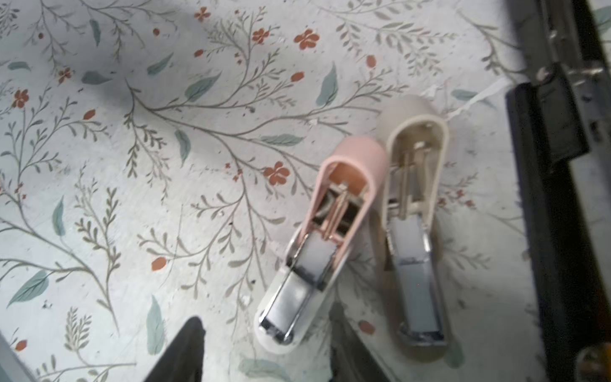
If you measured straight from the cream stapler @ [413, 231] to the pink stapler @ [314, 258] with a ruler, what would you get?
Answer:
about 1.9 in
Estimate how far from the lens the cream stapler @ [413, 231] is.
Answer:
about 5.7 in
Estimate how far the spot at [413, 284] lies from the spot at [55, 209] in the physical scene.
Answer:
about 9.4 in
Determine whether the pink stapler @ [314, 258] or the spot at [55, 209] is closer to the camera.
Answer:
the pink stapler @ [314, 258]
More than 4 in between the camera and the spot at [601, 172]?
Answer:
yep
